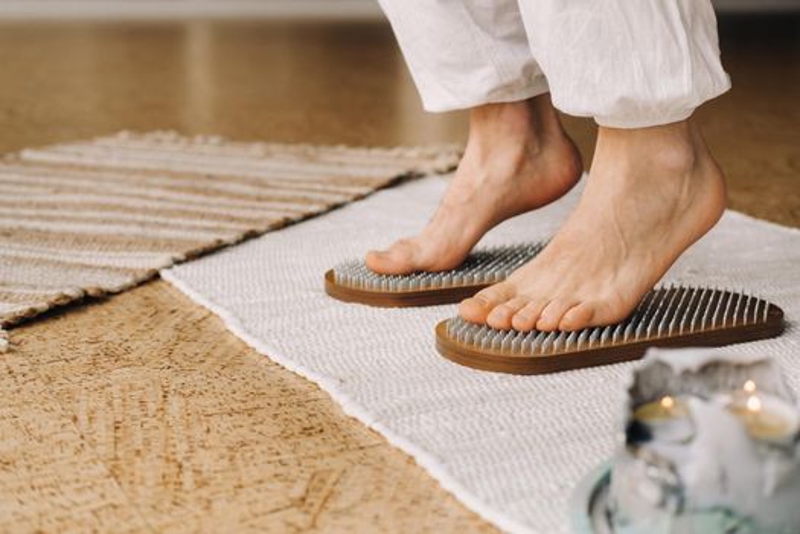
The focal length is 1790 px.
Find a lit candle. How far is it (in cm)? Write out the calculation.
Position in the image: (765, 415)
Opposite edges: (733, 395), (796, 432)
Span in the image = sqrt((796 - 733)^2 + (432 - 395)^2) = 73 px
Physical span ≈ 4.2 cm
Depth = focal length * physical span / span in the image = 1790 * 4.2 / 73 = 103.0 cm
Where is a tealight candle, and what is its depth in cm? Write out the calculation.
Position in the image: (666, 418)
Opposite edges: (636, 409), (694, 427)
Span in the image = sqrt((694 - 636)^2 + (427 - 409)^2) = 61 px
Physical span ≈ 3.5 cm
Depth = focal length * physical span / span in the image = 1790 * 3.5 / 61 = 102.7 cm
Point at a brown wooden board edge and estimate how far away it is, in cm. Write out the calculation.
Position in the image: (601, 353)
Opposite edges: (439, 353), (780, 331)
Span in the image = sqrt((780 - 439)^2 + (353 - 331)^2) = 342 px
Physical span ≈ 25.6 cm
Depth = focal length * physical span / span in the image = 1790 * 25.6 / 342 = 134.0 cm
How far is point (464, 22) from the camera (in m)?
1.518
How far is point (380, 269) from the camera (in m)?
1.544
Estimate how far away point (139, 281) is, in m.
1.634
